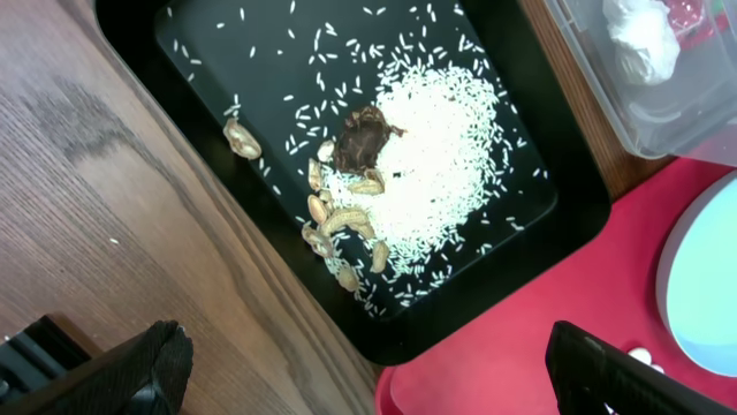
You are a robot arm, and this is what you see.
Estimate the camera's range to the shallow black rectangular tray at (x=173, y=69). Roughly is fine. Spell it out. two hundred nineteen millimetres
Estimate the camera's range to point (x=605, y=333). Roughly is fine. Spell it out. three hundred three millimetres
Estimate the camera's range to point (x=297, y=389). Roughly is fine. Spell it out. two hundred eighty-seven millimetres
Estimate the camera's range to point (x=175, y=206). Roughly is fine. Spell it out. two hundred forty-three millimetres
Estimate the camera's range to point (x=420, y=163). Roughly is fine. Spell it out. two hundred forty-six millimetres
